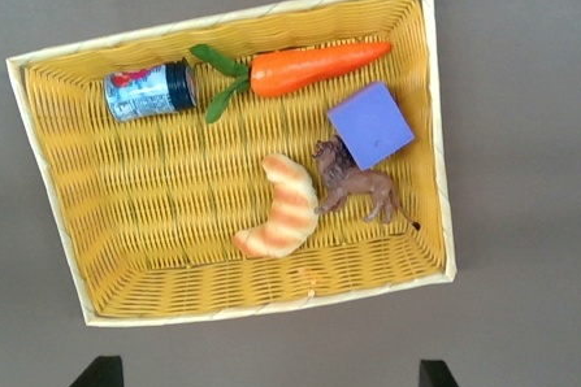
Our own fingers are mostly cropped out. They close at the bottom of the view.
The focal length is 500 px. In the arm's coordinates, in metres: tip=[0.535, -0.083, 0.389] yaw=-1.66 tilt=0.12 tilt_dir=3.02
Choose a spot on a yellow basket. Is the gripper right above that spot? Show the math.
Yellow basket: pixel (152, 192)
Spot straight below the gripper: (297, 164)
Error right in the picture ≈ -0.159 m
Error up in the picture ≈ -0.033 m
Picture right, in the arm's axes = (cos(yaw), sin(yaw)) = (cos(-1.66), sin(-1.66)) = (-0.089, -0.996)
Picture up, in the arm's axes = (-sin(yaw), cos(yaw)) = (0.996, -0.089)
Move = error right × picture right + error up × picture up = -0.159 × (-0.089, -0.996) + (-0.033) × (0.996, -0.089) = (-0.019, 0.161) m
Goal = tip + move = (0.535, -0.083) + (-0.019, 0.161) = (0.516, 0.078) m
Distance to move = √((-0.019)² + 0.161²) = 0.162 m
Lined up (within 0.02 m)? 0.162 ≥ 0.02, so no
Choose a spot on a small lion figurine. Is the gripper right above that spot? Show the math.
Small lion figurine: pixel (342, 178)
Spot straight below the gripper: (297, 164)
Error right in the picture ≈ 0.045 m
Error up in the picture ≈ -0.013 m
Picture right, in the arm's axes = (cos(yaw), sin(yaw)) = (cos(-1.66), sin(-1.66)) = (-0.089, -0.996)
Picture up, in the arm's axes = (-sin(yaw), cos(yaw)) = (0.996, -0.089)
Move = error right × picture right + error up × picture up = 0.045 × (-0.089, -0.996) + (-0.013) × (0.996, -0.089) = (-0.017, -0.044) m
Goal = tip + move = (0.535, -0.083) + (-0.017, -0.044) = (0.518, -0.127) m
Distance to move = √((-0.017)² + (-0.044)²) = 0.047 m
Lined up (within 0.02 m)? 0.047 ≥ 0.02, so no
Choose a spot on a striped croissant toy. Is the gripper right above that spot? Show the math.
Striped croissant toy: pixel (294, 218)
Spot straight below the gripper: (297, 164)
Error right in the picture ≈ -0.003 m
Error up in the picture ≈ -0.054 m
Picture right, in the arm's axes = (cos(yaw), sin(yaw)) = (cos(-1.66), sin(-1.66)) = (-0.089, -0.996)
Picture up, in the arm's axes = (-sin(yaw), cos(yaw)) = (0.996, -0.089)
Move = error right × picture right + error up × picture up = -0.003 × (-0.089, -0.996) + (-0.054) × (0.996, -0.089) = (-0.054, 0.008) m
Goal = tip + move = (0.535, -0.083) + (-0.054, 0.008) = (0.481, -0.075) m
Distance to move = √((-0.054)² + 0.008²) = 0.055 m
Lined up (within 0.02 m)? 0.055 ≥ 0.02, so no
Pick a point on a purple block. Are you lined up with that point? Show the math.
Purple block: pixel (368, 121)
Spot straight below the gripper: (297, 164)
Error right in the picture ≈ 0.067 m
Error up in the picture ≈ 0.048 m
Picture right, in the arm's axes = (cos(yaw), sin(yaw)) = (cos(-1.66), sin(-1.66)) = (-0.089, -0.996)
Picture up, in the arm's axes = (-sin(yaw), cos(yaw)) = (0.996, -0.089)
Move = error right × picture right + error up × picture up = 0.067 × (-0.089, -0.996) + 0.048 × (0.996, -0.089) = (0.042, -0.071) m
Goal = tip + move = (0.535, -0.083) + (0.042, -0.071) = (0.577, -0.154) m
Distance to move = √(0.042² + (-0.071)²) = 0.082 m
Lined up (within 0.02 m)? 0.082 ≥ 0.02, so no
